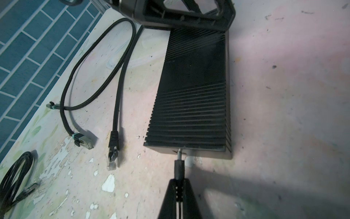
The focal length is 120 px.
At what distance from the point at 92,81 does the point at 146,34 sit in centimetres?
15.9

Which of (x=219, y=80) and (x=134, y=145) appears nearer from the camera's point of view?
(x=219, y=80)

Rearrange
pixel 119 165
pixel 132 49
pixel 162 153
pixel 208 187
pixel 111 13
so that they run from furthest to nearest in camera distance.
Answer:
pixel 111 13 > pixel 132 49 > pixel 119 165 > pixel 162 153 > pixel 208 187

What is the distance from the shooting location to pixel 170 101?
0.12 m

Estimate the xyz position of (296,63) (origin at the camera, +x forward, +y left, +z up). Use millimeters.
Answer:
(100, -97, 39)

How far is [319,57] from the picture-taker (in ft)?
0.31

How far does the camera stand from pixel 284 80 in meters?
0.10

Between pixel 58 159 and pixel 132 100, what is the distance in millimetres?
174

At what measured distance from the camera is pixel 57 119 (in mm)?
289

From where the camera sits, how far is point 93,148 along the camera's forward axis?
18.1 centimetres

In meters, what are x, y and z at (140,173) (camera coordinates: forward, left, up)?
(0.126, 0.038, -0.057)

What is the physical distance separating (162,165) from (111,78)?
201 mm

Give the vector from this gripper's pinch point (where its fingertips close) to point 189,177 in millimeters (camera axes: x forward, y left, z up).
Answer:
(8, -10, 2)

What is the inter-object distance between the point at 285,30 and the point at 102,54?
1.236ft

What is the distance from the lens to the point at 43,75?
451mm

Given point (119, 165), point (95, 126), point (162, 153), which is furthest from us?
point (95, 126)

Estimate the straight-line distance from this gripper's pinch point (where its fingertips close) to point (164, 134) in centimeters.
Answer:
3.7

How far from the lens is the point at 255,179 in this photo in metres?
0.08

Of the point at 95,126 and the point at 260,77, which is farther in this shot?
the point at 95,126

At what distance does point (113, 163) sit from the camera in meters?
0.14

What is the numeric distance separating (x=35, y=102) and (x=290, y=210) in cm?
69.8

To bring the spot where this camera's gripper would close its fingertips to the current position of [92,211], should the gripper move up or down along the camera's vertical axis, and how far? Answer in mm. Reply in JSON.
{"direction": "down", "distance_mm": 50}

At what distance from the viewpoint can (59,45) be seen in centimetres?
47.3

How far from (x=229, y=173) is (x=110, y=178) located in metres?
0.13

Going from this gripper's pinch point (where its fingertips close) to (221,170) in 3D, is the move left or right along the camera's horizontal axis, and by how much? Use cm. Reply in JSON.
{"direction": "right", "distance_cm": 3.4}

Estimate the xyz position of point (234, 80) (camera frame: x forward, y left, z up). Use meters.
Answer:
(0.119, -0.055, 0.030)
